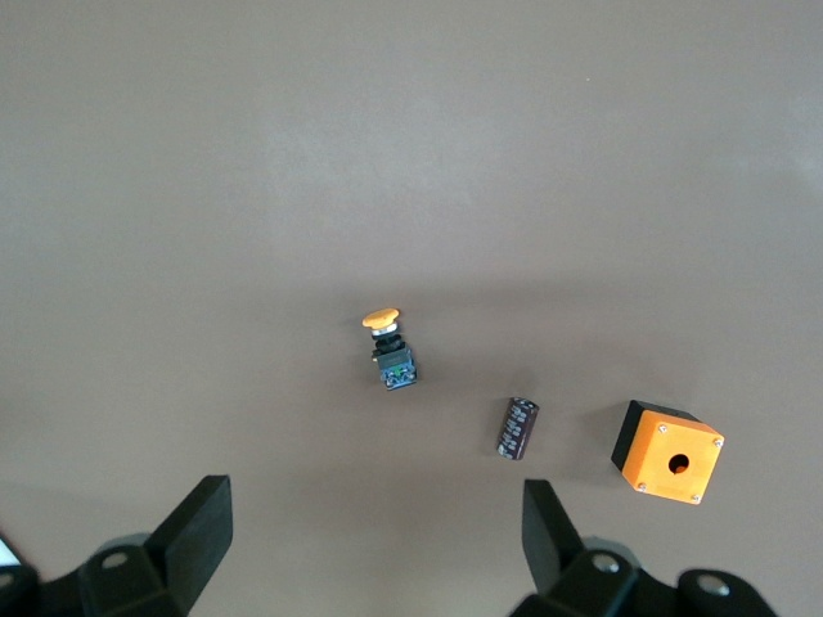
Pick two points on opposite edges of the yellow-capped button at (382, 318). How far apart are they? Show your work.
Physical span ≈ 3.7 cm
Edges: (364, 325), (399, 313)
Span in pixels = √((399 - 364)² + (325 - 313)²) = 37 px
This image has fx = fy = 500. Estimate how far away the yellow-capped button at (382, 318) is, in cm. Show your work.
Distance = focal length × physical span / span in pixels = 500 × 3.7 / 37 = 50.0 cm
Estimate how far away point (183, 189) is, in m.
0.51
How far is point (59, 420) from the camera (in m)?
0.56
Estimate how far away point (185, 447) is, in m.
0.56
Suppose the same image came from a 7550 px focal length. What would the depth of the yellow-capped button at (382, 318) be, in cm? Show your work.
Distance = focal length × physical span / span in pixels = 7550 × 3.7 / 37 = 755.0 cm
